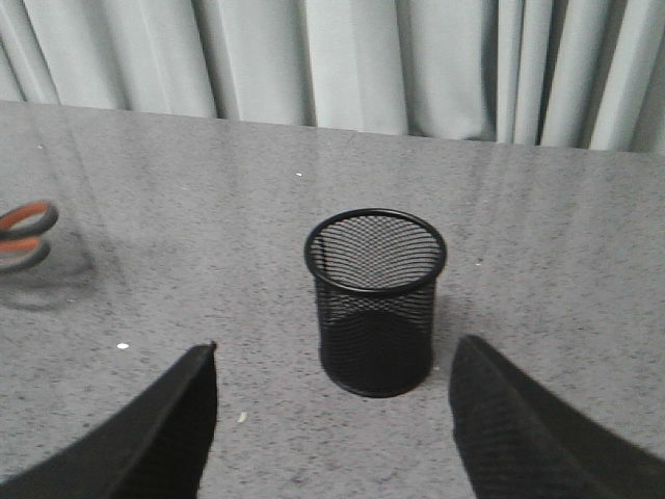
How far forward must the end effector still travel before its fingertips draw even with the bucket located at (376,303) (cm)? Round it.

17 centimetres more.

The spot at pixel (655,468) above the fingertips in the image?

No.

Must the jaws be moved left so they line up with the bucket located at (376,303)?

no

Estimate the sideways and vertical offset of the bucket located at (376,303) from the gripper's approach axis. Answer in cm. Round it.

Shift 3 centimetres to the right and 7 centimetres down.

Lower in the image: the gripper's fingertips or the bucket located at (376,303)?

The gripper's fingertips are lower in the image.

